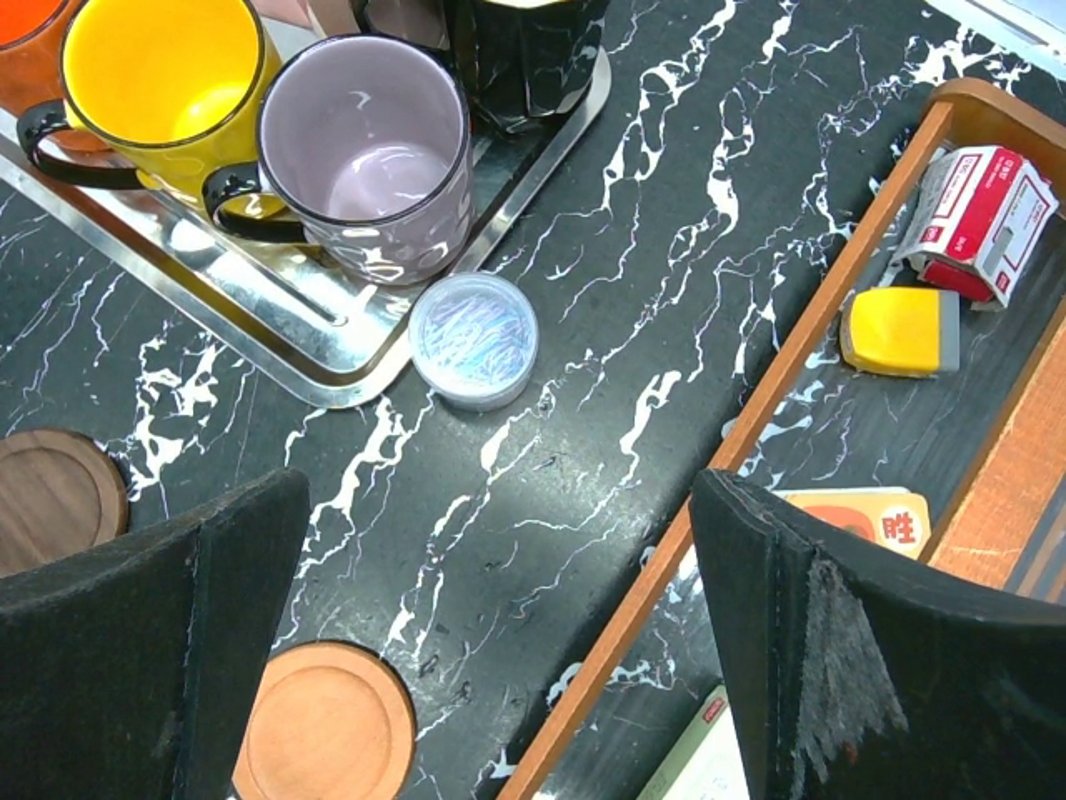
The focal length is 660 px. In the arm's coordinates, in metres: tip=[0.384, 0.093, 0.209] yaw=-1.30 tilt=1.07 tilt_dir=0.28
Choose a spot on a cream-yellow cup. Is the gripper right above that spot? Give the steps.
Cream-yellow cup: pixel (169, 79)
Going straight down, the gripper lands at: (512, 509)
Offset right in the image ~ -0.175 m
Offset up in the image ~ 0.214 m
Image right, in the arm's axes = (cos(yaw), sin(yaw)) = (cos(-1.30), sin(-1.30)) = (0.267, -0.964)
Image up, in the arm's axes = (-sin(yaw), cos(yaw)) = (0.964, 0.267)
Move = offset right * image right + offset up * image up = -0.175 * (0.267, -0.964) + 0.214 * (0.964, 0.267) = (0.160, 0.226) m
New position = tip + move = (0.384, 0.093) + (0.160, 0.226) = (0.544, 0.319) m
Distance to move = sqrt(0.160**2 + 0.226**2) = 0.277 m
Lined up (within 0.02 m)? 0.277 >= 0.02, so no
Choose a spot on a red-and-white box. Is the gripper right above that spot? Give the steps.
Red-and-white box: pixel (986, 207)
Going straight down, the gripper lands at: (512, 509)
Offset right in the image ~ 0.238 m
Offset up in the image ~ 0.148 m
Image right, in the arm's axes = (cos(yaw), sin(yaw)) = (cos(-1.30), sin(-1.30)) = (0.267, -0.964)
Image up, in the arm's axes = (-sin(yaw), cos(yaw)) = (0.964, 0.267)
Move = offset right * image right + offset up * image up = 0.238 * (0.267, -0.964) + 0.148 * (0.964, 0.267) = (0.206, -0.190) m
New position = tip + move = (0.384, 0.093) + (0.206, -0.190) = (0.590, -0.097) m
Distance to move = sqrt(0.206**2 + (-0.190)**2) = 0.280 m
Lined up (within 0.02 m)? 0.280 >= 0.02, so no
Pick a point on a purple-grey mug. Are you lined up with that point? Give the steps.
Purple-grey mug: pixel (363, 120)
Going straight down, the gripper lands at: (512, 509)
Offset right in the image ~ -0.074 m
Offset up in the image ~ 0.190 m
Image right, in the arm's axes = (cos(yaw), sin(yaw)) = (cos(-1.30), sin(-1.30)) = (0.267, -0.964)
Image up, in the arm's axes = (-sin(yaw), cos(yaw)) = (0.964, 0.267)
Move = offset right * image right + offset up * image up = -0.074 * (0.267, -0.964) + 0.190 * (0.964, 0.267) = (0.163, 0.122) m
New position = tip + move = (0.384, 0.093) + (0.163, 0.122) = (0.547, 0.215) m
Distance to move = sqrt(0.163**2 + 0.122**2) = 0.204 m
Lined up (within 0.02 m)? 0.204 >= 0.02, so no
